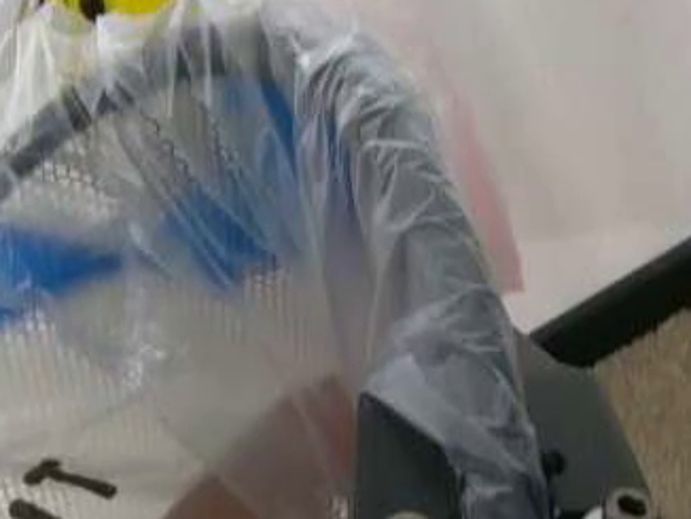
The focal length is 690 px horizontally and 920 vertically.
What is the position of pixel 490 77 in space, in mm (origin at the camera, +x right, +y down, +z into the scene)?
(92, -85, 439)

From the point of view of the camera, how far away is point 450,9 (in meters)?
0.416

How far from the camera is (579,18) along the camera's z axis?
1.395 ft

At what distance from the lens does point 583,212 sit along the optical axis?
0.488m

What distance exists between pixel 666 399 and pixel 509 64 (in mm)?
229

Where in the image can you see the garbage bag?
(202, 185)

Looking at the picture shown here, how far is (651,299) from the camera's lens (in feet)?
1.710

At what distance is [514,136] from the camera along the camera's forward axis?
458mm

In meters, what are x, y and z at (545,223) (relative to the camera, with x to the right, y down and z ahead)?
(0.144, -0.019, 0.490)

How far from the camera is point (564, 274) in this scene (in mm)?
513

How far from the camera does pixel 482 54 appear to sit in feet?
1.417

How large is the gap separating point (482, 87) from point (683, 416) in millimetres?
238

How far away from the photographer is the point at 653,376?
51.5 centimetres
